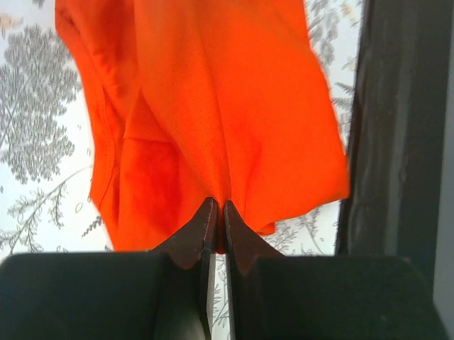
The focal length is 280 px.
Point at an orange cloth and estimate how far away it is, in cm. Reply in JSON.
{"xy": [207, 97], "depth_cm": 14.2}
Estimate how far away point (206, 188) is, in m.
0.143
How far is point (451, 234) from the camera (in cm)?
32.4
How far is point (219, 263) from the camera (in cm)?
24.2
